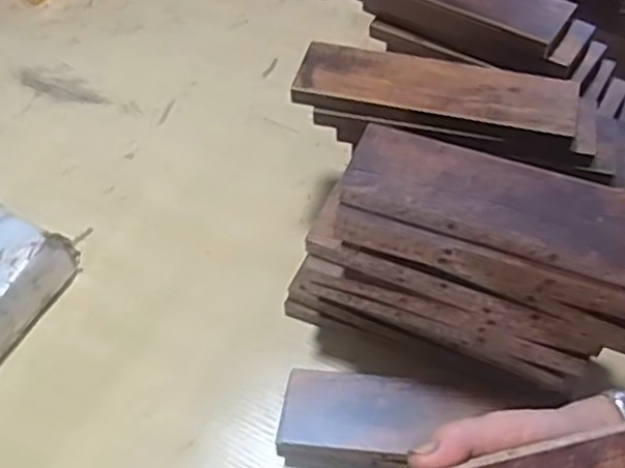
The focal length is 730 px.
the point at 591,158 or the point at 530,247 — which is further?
the point at 591,158

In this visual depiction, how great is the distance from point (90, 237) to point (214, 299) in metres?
0.140

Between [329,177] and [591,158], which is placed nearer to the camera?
[591,158]

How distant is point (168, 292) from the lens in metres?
0.658

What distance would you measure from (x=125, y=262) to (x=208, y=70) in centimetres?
26.6

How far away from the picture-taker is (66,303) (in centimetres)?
64.2

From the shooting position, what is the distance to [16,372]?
1.978ft

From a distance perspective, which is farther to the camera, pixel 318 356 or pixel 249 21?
pixel 249 21

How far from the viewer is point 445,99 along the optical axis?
0.553 metres

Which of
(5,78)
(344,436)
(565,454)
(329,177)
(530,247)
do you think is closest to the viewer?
(565,454)

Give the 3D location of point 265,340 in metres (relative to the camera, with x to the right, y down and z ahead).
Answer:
(-0.040, 0.091, 0.628)

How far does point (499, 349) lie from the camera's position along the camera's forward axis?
54.0cm

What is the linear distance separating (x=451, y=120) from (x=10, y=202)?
0.426 m

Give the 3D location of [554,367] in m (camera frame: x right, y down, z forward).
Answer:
(0.176, 0.097, 0.529)

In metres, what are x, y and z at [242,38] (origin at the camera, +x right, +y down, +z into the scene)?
(-0.083, -0.231, 0.870)

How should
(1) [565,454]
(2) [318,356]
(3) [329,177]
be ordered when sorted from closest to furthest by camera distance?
(1) [565,454] < (2) [318,356] < (3) [329,177]

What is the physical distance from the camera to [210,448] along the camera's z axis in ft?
1.861

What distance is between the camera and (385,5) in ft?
2.209

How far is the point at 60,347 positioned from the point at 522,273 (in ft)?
1.257

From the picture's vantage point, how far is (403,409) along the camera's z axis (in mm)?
548

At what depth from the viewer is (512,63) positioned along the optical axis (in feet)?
2.066

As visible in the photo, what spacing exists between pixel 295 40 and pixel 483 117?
0.368m

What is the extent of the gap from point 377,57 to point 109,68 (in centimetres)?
37.4
